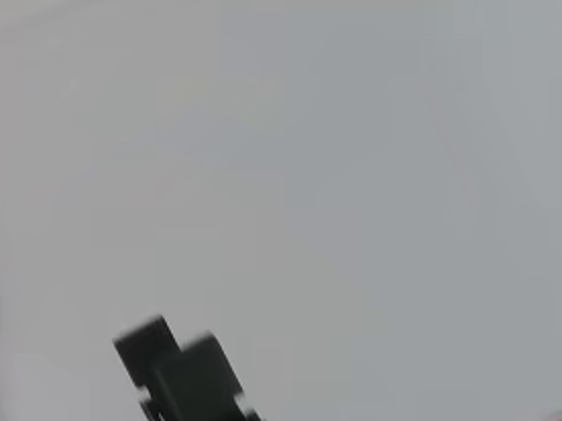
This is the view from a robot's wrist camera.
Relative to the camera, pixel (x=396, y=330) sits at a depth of 75.0 centimetres.
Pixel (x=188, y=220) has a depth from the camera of 78.3 centimetres.
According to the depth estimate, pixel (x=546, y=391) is 73.1 centimetres from the camera.
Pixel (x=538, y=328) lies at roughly 74.5 centimetres from the camera.
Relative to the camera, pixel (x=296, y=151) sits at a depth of 79.4 centimetres.
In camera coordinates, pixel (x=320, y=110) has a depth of 80.2 centimetres.
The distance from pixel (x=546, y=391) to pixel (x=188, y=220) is 23.7 centimetres.
